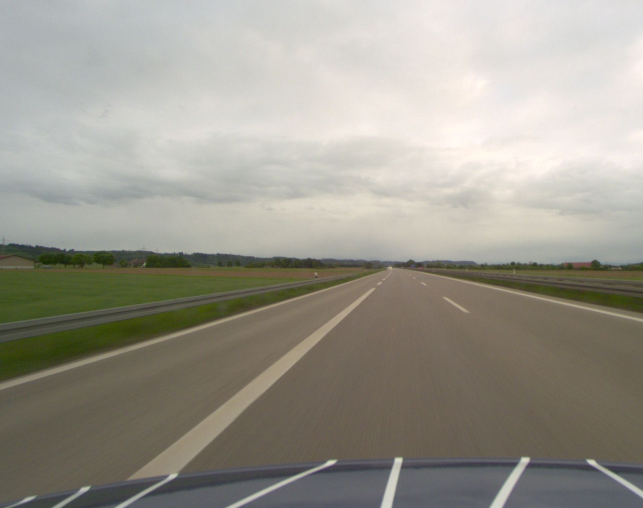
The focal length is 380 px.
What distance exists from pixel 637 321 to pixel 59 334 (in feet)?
43.8

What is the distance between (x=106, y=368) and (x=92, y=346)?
6.45 feet

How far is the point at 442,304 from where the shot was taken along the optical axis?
588 inches

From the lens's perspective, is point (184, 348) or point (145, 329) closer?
point (184, 348)

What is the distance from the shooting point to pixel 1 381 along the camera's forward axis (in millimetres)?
6816

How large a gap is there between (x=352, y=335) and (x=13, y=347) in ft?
19.8

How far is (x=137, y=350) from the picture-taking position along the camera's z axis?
9137mm

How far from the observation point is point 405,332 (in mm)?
9085

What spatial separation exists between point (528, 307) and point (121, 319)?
12.3 m

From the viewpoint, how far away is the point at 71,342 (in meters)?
8.79

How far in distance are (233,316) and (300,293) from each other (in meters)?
8.65

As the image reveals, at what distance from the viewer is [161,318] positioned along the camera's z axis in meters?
12.0

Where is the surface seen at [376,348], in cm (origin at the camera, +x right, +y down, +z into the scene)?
(116, 192, 746)

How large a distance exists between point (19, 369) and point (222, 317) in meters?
6.68

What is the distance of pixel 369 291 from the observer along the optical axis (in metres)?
24.5

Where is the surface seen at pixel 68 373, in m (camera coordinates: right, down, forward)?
(-4.18, 2.07, 7.39)

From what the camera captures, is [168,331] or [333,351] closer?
[333,351]

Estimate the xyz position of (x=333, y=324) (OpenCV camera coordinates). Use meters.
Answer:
(0.45, 2.07, 11.09)

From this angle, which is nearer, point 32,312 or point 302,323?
point 302,323

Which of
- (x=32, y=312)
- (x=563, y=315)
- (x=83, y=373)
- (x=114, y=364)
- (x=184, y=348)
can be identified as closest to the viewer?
(x=83, y=373)

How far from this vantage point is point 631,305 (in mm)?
10748

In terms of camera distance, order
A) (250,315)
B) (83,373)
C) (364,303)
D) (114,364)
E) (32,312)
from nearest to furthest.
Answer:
(83,373) < (114,364) < (250,315) < (364,303) < (32,312)

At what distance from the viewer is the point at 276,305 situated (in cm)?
1798
